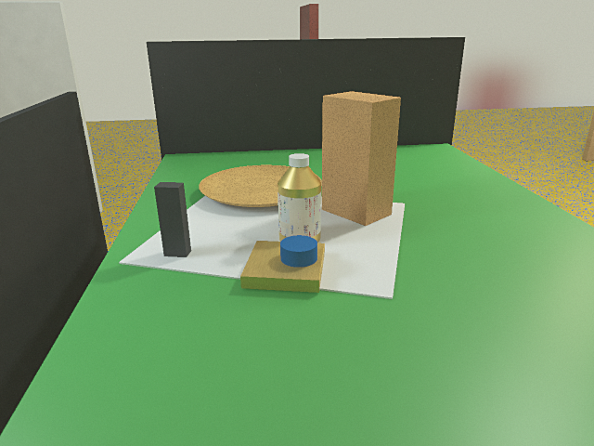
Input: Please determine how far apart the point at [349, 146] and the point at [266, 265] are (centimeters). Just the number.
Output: 26
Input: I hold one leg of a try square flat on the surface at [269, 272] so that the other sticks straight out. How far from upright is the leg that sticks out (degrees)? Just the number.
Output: 1
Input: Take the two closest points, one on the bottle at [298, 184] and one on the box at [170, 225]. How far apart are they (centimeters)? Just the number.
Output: 14
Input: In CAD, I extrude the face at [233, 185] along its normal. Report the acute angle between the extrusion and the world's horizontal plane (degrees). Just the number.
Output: 90
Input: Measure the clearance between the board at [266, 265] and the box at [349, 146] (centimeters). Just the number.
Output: 13
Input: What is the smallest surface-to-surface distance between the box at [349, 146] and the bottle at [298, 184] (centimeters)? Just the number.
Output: 8
